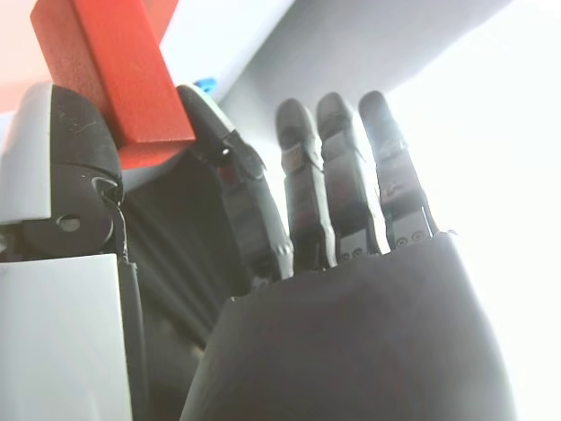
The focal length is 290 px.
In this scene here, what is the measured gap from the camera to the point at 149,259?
0.76m

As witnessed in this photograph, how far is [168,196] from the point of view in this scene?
0.83 metres

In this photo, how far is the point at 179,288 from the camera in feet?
2.52

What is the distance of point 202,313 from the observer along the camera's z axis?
77.0cm

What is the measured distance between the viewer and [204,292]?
2.587 ft

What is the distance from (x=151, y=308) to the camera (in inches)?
28.68

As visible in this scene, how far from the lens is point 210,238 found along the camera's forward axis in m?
0.84

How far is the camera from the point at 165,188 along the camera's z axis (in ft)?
2.75
